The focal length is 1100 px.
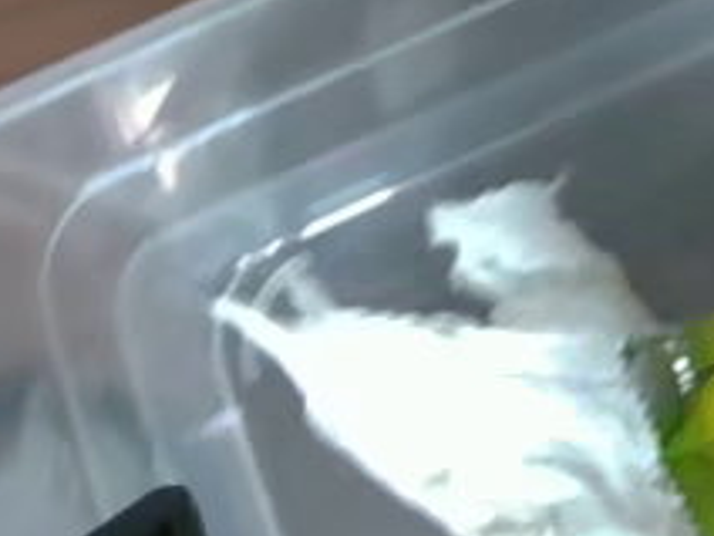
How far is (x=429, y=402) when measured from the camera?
0.226 metres

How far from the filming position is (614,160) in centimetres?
25.8

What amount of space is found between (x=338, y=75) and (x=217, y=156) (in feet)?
0.106

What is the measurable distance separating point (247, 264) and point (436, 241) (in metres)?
0.046

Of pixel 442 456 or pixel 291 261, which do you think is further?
pixel 291 261

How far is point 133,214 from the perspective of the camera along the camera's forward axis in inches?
8.94

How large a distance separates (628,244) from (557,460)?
0.217 ft

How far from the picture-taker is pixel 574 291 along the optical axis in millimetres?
217

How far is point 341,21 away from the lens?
201 millimetres

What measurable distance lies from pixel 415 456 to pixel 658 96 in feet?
0.343

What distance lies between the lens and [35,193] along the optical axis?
0.200 metres

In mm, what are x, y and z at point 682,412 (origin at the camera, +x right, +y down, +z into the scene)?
(61, 27, 201)

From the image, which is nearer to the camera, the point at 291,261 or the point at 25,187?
the point at 25,187

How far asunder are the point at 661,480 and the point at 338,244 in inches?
3.83

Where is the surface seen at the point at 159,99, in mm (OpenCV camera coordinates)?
(-34, -30, 202)

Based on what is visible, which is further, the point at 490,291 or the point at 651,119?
the point at 651,119

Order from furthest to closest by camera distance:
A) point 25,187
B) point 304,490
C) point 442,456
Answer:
point 304,490, point 442,456, point 25,187

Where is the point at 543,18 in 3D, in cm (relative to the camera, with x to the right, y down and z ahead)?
(4.0, -5.3, 22.6)

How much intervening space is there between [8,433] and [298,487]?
0.088 m

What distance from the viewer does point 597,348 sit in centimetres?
20.8

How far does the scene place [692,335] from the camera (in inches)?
8.08

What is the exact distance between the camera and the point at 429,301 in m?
0.250

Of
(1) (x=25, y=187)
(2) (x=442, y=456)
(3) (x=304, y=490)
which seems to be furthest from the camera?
(3) (x=304, y=490)
